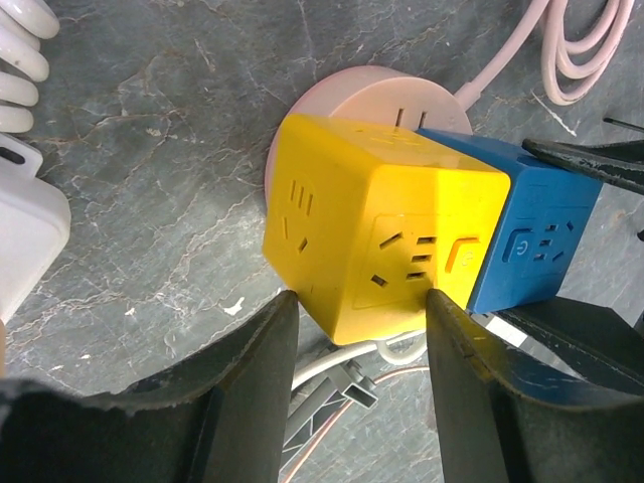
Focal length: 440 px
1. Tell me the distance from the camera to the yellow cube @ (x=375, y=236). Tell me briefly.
It's 0.121 m away.
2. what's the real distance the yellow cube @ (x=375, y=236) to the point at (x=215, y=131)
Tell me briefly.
Estimated: 0.090 m.
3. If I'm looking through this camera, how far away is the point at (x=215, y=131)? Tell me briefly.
0.177 m from the camera.
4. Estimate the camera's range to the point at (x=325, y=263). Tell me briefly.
I'd say 0.129 m.
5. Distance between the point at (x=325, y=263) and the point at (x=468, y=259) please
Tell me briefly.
I get 0.051 m.
